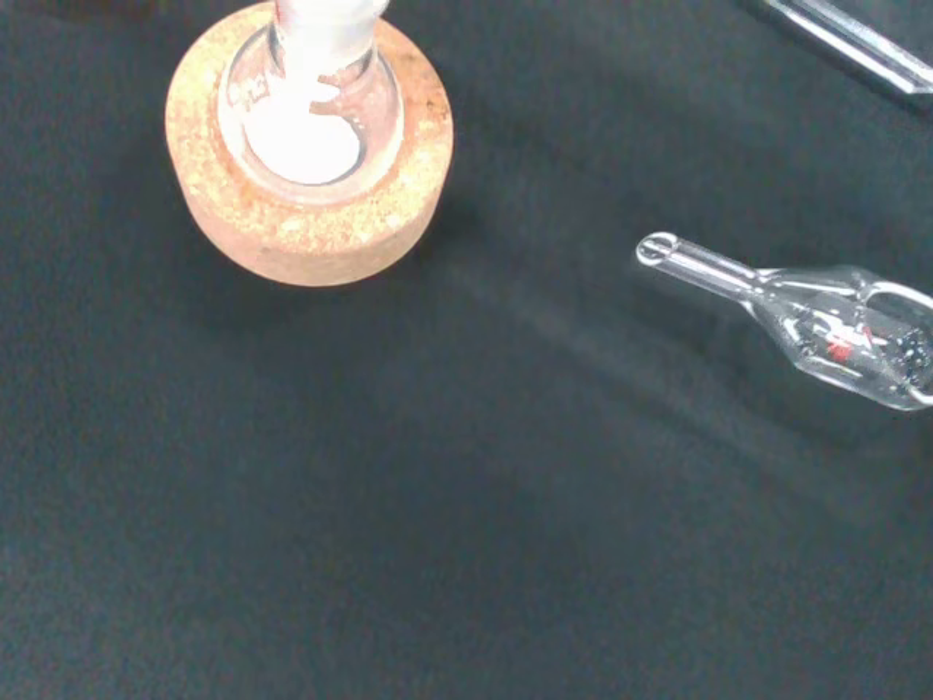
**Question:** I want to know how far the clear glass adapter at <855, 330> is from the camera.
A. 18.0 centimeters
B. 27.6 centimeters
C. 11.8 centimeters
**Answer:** B

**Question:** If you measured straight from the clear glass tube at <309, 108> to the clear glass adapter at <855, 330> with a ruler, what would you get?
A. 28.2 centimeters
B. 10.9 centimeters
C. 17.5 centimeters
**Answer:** C

